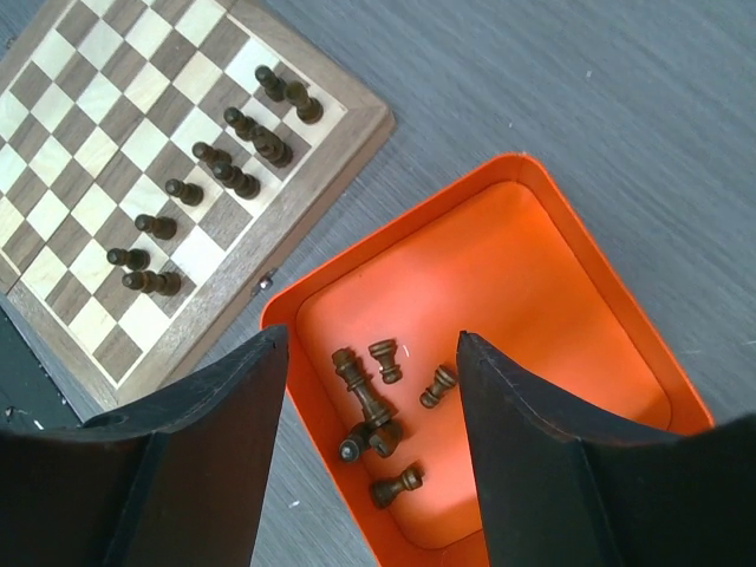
<question>Which sideways direction, left or right, would bring the gripper nearer to the dark pawn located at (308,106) as the camera sees it?</question>
<answer>left</answer>
<question>Splitting the image down the middle and listing items per half, on which half's list, right or left, does the board located at (113,85) not appear?</question>
<answer>right</answer>
